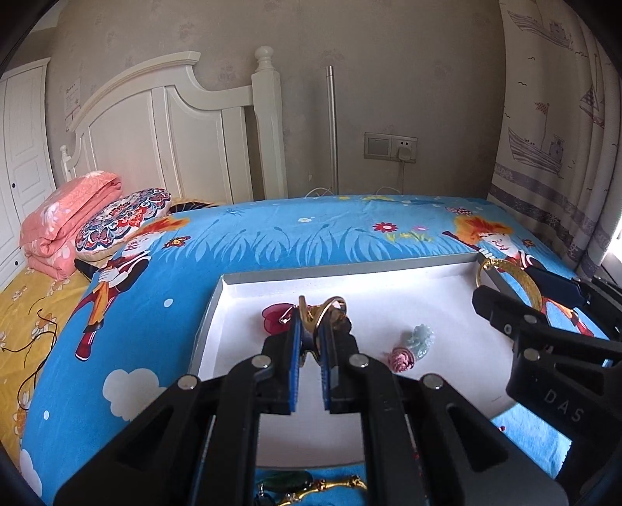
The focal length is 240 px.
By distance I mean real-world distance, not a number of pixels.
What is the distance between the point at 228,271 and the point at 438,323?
0.800 feet

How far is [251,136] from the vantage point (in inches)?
28.16

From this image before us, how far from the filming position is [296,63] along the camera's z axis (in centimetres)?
58.4

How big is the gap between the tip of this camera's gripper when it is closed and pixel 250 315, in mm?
102

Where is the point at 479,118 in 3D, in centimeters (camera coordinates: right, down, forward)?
(57.7, -46.9, 56.1)

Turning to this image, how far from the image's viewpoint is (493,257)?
0.921 feet

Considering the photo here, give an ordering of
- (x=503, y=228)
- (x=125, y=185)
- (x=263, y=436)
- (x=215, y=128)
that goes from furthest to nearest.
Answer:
(x=125, y=185), (x=215, y=128), (x=503, y=228), (x=263, y=436)

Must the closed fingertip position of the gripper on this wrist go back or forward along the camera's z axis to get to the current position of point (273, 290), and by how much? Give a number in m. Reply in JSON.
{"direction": "forward", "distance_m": 0.103}

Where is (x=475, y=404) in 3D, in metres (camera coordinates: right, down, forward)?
(0.127, 0.114, 0.125)

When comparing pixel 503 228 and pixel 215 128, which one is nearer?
pixel 503 228

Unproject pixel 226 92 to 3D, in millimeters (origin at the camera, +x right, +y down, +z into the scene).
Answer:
(-277, -538, 619)

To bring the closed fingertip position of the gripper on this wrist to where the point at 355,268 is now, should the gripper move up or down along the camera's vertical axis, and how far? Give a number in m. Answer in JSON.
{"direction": "up", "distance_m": 0.023}

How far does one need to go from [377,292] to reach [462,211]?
33.4cm

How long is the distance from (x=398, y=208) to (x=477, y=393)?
1.144 feet

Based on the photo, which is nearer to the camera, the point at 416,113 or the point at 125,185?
the point at 416,113

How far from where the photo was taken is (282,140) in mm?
720

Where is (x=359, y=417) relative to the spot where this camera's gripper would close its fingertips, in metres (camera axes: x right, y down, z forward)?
(0.034, 0.077, 0.006)

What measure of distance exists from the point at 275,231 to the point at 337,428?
11.43 inches

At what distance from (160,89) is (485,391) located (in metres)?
1.140

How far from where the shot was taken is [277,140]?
2.277 feet

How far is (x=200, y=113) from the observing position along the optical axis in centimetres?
67.0

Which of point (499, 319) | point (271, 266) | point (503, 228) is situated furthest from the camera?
point (503, 228)

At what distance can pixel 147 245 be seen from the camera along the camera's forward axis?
340 mm

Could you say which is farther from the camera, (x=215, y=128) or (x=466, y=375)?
(x=215, y=128)

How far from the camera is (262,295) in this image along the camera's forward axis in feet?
0.762

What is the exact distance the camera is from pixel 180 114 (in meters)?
0.675

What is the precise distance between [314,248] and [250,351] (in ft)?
0.560
